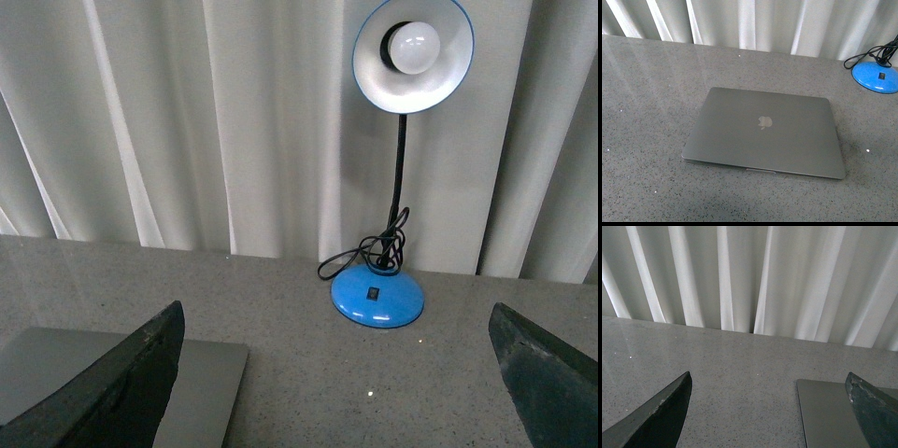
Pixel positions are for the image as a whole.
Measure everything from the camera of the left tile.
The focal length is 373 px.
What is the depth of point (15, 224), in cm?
72.0
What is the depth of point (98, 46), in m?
0.500
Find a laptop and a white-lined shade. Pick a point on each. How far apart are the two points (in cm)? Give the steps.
Laptop: pixel (201, 386), depth: about 42.3 cm
White-lined shade: pixel (411, 92), depth: about 39.9 cm
Offset in the image plane: about 40.2 cm
Depth offset = 42.3 - 39.9 = 2.4 cm
Distance = sqrt(offset in the image plane^2 + depth offset^2) = sqrt(40.2^2 + 2.4^2) = 40.3 cm
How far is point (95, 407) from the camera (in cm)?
6.4
